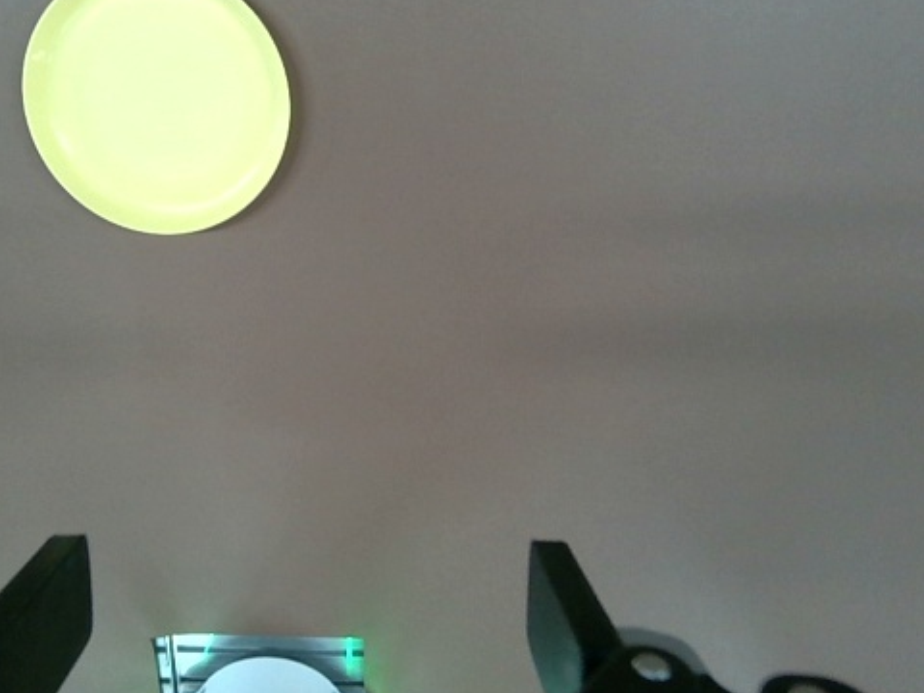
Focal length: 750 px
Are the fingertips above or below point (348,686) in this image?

Above.

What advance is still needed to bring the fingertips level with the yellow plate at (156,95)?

Around 38.4 cm.

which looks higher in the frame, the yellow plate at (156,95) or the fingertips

The yellow plate at (156,95).

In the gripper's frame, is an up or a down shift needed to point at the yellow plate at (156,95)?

Up.

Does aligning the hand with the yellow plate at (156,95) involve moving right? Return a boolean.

False

